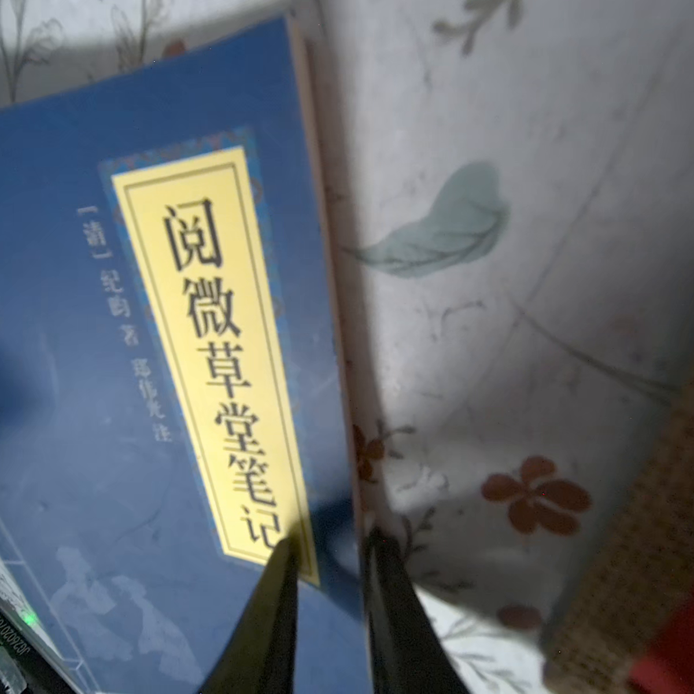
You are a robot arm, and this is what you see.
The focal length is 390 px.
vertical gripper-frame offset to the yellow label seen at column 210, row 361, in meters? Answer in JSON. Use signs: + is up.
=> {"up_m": 0.046}
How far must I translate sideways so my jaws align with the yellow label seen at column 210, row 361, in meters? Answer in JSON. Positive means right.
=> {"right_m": -0.029}
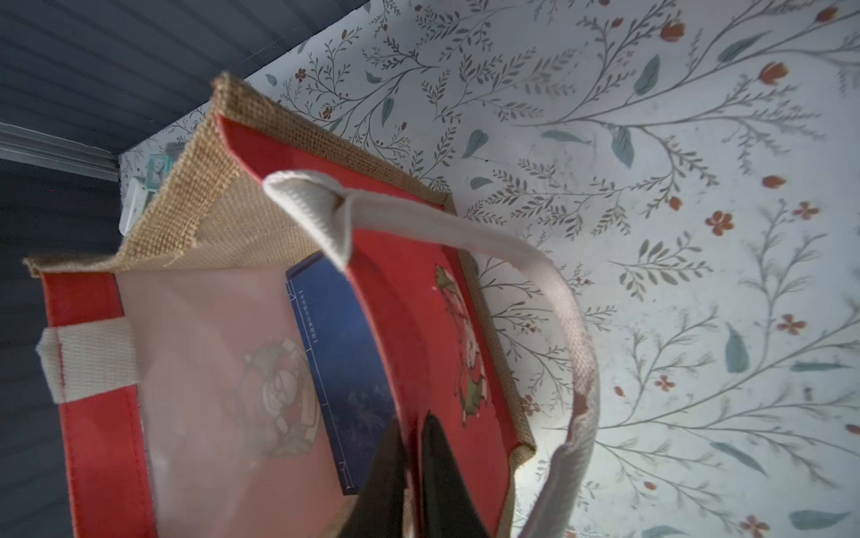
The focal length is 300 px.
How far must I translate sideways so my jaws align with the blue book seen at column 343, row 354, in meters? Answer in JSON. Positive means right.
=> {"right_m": -0.065}
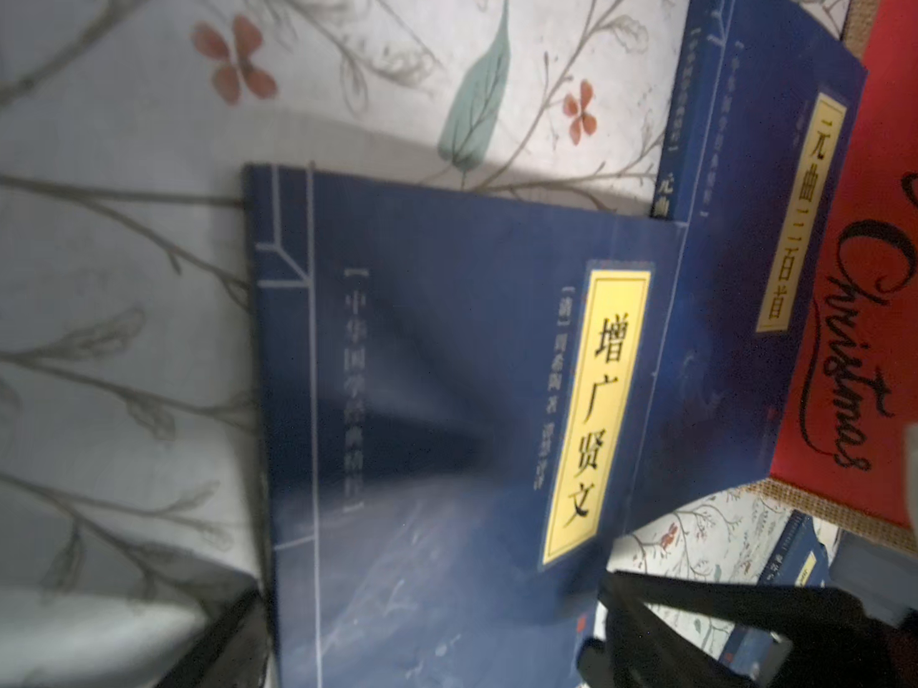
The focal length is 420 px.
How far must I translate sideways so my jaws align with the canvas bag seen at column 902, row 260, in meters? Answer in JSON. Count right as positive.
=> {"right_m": 0.207}
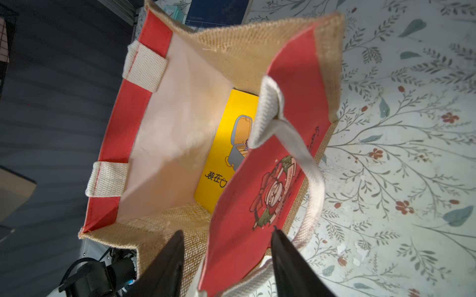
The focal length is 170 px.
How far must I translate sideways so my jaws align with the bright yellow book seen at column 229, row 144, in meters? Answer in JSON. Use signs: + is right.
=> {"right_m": -0.005}
